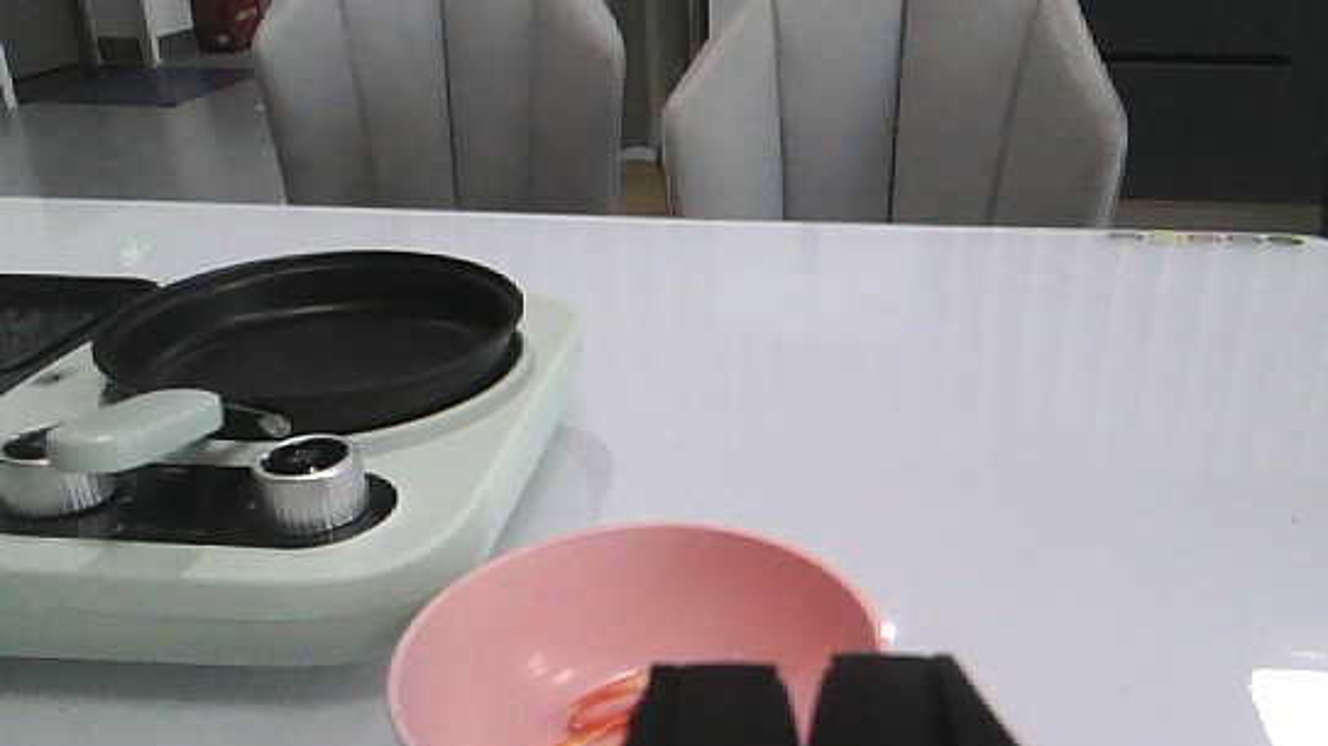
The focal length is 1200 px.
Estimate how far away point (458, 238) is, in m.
0.86
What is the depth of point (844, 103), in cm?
132.6
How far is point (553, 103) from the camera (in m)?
1.71
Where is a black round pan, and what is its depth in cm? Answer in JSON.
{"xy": [346, 341], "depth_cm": 53.2}
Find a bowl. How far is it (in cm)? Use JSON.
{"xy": [573, 610], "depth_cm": 37.7}
